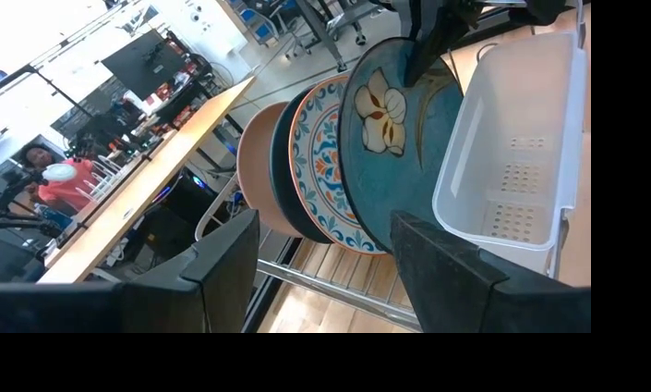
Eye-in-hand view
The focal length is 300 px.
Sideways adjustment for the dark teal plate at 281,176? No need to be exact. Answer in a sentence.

Taken left-right from the claw, the dark teal plate at 281,176 is located 1 inch to the left.

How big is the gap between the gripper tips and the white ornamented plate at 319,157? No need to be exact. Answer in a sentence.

From the fingertips, the distance to the white ornamented plate at 319,157 comes to 8 inches.

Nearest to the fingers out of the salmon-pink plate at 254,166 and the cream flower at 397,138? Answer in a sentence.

The hand is nearer to either the salmon-pink plate at 254,166 or the cream flower at 397,138, and that one is the cream flower.

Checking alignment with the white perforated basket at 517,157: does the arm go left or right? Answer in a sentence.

To center on the white perforated basket at 517,157, the arm must translate right.

